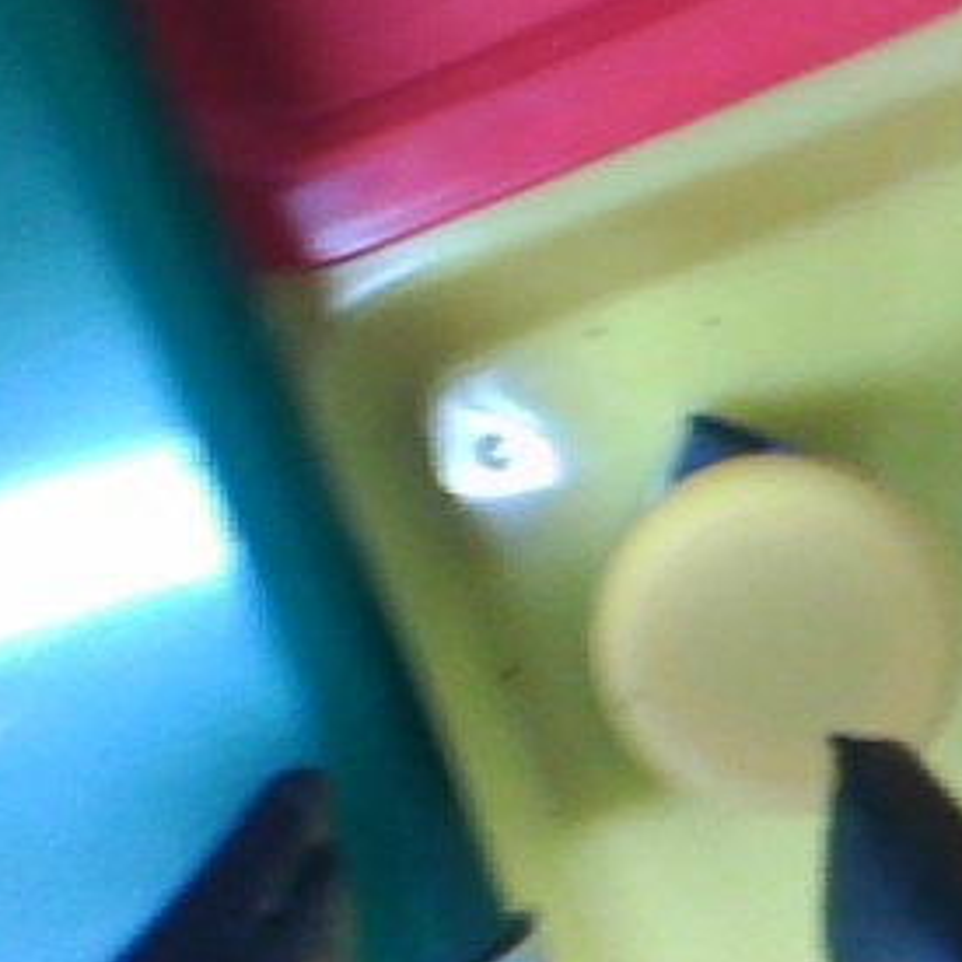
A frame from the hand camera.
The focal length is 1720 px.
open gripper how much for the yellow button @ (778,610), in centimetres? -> The width of the yellow button @ (778,610) is 3.8 centimetres.
